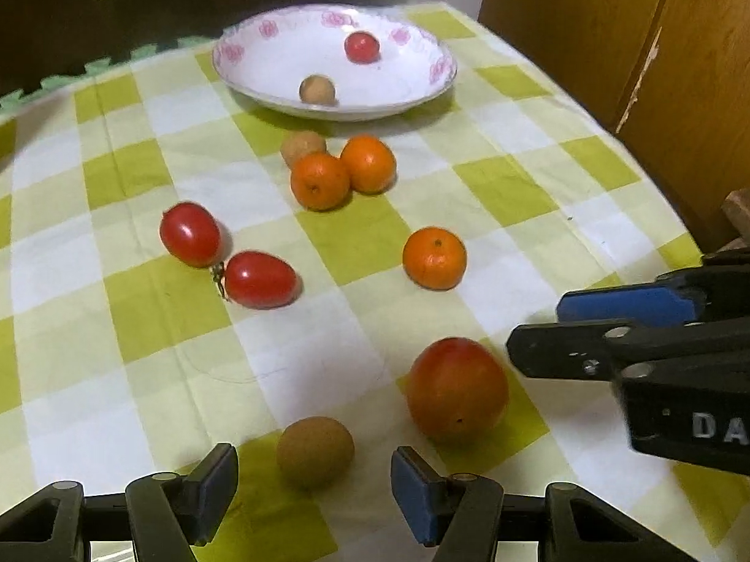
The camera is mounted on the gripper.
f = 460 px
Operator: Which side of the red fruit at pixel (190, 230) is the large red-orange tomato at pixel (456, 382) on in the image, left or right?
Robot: right
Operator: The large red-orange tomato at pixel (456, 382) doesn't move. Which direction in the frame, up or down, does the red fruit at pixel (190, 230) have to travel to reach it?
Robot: down
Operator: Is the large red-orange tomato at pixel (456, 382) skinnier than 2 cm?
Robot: Nope
